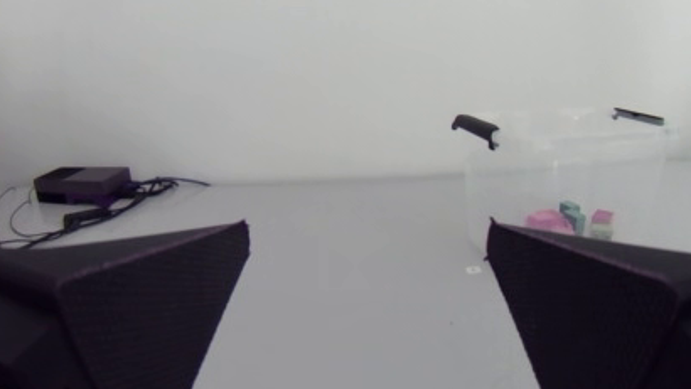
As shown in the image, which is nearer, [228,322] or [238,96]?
[228,322]

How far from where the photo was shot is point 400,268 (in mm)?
476

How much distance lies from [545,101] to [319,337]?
700 mm

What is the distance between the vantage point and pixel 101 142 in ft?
2.642

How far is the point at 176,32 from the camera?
0.714 m

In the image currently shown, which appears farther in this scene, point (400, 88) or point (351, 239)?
point (400, 88)

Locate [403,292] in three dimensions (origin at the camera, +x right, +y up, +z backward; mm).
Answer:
(65, -114, -427)

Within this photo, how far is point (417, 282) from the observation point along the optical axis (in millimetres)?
443

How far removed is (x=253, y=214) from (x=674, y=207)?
77.3 cm

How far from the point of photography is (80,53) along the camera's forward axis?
727mm

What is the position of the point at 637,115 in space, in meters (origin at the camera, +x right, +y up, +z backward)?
(0.422, 0.097, -0.426)

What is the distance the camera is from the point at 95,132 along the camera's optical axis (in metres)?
0.797

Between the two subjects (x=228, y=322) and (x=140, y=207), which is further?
(x=140, y=207)

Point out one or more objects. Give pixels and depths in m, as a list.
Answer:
- container [565,160]: 0.341 m

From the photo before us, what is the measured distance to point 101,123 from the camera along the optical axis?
0.789 meters

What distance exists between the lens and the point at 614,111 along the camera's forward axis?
0.475 metres

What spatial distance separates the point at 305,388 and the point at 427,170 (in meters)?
0.596

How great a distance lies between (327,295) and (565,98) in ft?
2.264
